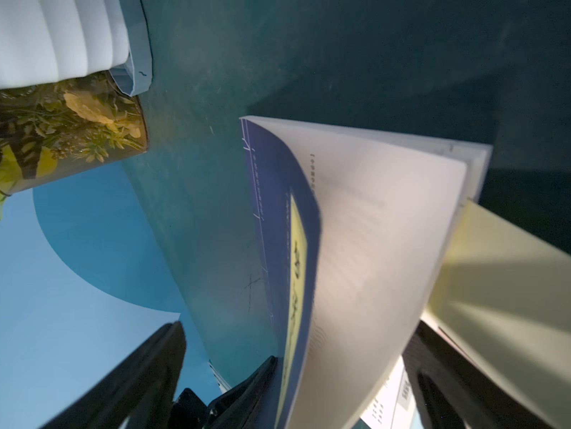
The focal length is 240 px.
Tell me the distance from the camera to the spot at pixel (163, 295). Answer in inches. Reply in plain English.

The camera's distance to the spot at pixel (163, 295) comes out to 27.1 inches.

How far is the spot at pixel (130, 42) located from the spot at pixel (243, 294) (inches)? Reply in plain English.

The spot at pixel (243, 294) lies at a distance from the spot at pixel (130, 42) of about 10.4 inches.

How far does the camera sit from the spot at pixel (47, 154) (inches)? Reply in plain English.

The estimated depth of the spot at pixel (47, 154) from the camera is 11.6 inches.

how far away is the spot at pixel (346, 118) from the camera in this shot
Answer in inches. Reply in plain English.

The distance from the camera to the spot at pixel (346, 118) is 4.2 inches.

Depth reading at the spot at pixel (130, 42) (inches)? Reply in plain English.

Relative to the camera, the spot at pixel (130, 42) sits at a depth of 8.7 inches.

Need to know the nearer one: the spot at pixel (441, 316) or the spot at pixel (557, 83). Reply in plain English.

Of the two, the spot at pixel (441, 316) and the spot at pixel (557, 83), the one nearest the camera is the spot at pixel (557, 83).

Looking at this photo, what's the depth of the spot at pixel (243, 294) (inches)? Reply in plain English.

The depth at the spot at pixel (243, 294) is 11.2 inches.

